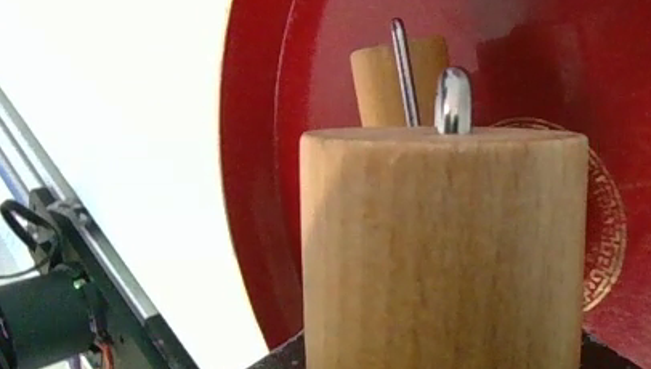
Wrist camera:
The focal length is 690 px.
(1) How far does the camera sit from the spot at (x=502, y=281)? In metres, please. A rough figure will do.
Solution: 0.07 metres
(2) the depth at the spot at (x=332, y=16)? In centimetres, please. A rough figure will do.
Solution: 28 centimetres
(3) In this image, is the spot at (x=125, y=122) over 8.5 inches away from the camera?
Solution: yes
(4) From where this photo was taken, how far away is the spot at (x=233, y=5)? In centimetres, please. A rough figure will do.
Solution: 29 centimetres
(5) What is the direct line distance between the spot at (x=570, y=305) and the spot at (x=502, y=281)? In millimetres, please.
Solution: 12 millimetres
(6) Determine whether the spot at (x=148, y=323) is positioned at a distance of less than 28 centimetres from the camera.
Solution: no
